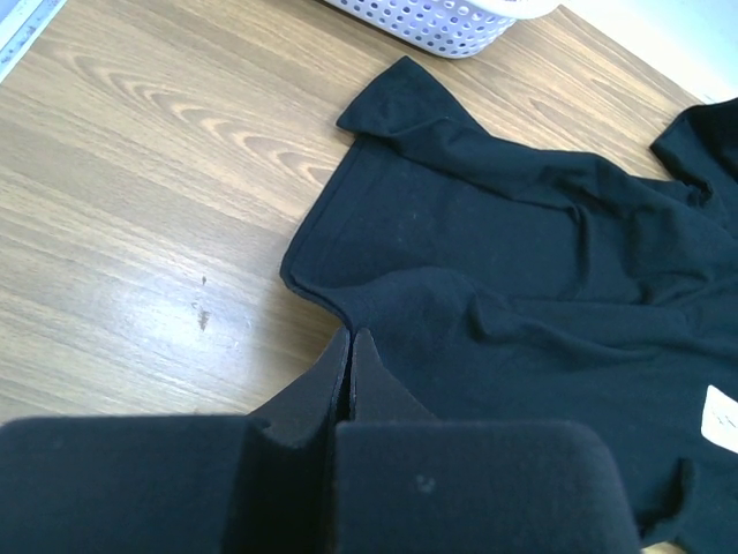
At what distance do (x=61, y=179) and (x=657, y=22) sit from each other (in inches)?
24.71

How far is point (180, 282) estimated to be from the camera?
287 millimetres

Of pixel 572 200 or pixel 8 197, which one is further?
pixel 572 200

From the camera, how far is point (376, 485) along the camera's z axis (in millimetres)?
31

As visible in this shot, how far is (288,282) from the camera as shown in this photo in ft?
1.00

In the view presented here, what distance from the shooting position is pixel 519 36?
44.1 centimetres

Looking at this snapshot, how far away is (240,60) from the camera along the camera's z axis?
0.34 metres

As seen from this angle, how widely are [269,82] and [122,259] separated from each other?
0.551 feet

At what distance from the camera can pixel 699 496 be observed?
0.37 meters

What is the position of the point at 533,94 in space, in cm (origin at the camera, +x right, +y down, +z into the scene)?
(15.4, -18.1, 43.0)

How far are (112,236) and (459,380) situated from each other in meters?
0.25

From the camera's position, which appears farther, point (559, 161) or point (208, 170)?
point (559, 161)

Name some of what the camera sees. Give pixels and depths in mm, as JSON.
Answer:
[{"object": "sleeve", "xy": [397, 98], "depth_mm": 363}]

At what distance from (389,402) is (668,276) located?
1.387 feet

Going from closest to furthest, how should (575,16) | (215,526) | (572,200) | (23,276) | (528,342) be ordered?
(215,526)
(23,276)
(528,342)
(572,200)
(575,16)

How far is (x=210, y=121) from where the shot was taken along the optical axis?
0.32m

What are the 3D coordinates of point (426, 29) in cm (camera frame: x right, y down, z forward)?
(4.3, -20.5, 36.2)

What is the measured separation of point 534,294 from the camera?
372 mm
